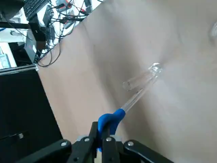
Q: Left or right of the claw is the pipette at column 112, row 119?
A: right
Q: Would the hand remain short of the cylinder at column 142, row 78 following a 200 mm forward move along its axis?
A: yes
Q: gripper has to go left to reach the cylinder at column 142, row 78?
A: no
